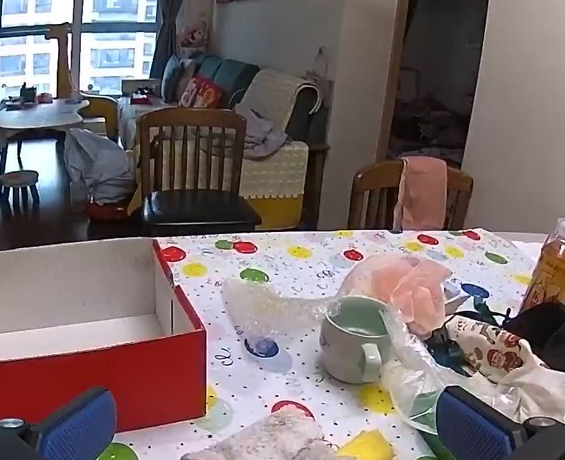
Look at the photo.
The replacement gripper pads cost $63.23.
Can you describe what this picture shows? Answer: A table with a colourful dotted cloth holds an open box, a pale mug, plastic wrap and other items, with wooden chairs and a living area behind it.
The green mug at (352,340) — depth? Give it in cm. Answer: 50.8
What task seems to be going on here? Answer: Possibly packing or tidying items on a table
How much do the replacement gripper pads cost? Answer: The replacement gripper pads cost $63.23.
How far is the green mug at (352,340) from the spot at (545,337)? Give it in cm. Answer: 28.4
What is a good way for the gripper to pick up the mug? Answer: Move the plastic wrap clear of it, then grip it gently by the handle or rim and keep it upright.
